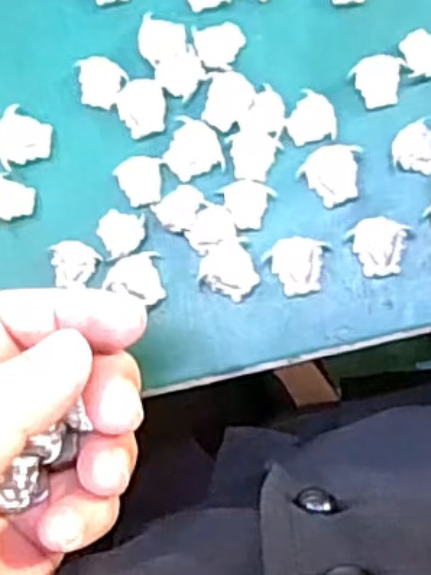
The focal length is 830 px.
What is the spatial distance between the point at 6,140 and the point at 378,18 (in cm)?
12.1

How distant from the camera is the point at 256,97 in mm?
256

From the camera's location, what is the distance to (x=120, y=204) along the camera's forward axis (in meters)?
0.261

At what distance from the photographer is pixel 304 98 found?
0.256 meters

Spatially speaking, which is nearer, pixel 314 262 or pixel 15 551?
pixel 15 551

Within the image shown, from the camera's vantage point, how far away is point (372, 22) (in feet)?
0.848

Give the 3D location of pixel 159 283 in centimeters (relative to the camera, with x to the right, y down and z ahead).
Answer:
(-1.7, -0.1, 25.7)

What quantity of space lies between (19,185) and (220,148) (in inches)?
2.56

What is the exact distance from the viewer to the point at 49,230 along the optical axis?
263mm

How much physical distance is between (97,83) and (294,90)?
6.2 cm

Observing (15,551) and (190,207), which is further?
(190,207)

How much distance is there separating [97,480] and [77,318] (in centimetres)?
4.2

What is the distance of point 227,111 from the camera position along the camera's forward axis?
0.259 meters

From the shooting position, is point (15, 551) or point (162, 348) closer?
point (15, 551)

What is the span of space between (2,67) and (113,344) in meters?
0.112

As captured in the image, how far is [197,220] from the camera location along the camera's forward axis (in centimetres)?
25.6

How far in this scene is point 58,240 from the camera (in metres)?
0.261

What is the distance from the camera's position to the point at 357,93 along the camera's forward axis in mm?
255

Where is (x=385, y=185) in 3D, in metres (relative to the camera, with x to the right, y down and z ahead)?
(0.051, -0.031, 0.253)

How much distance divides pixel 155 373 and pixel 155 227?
4.6 cm

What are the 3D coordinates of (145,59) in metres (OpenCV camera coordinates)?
(-0.022, -0.071, 0.265)
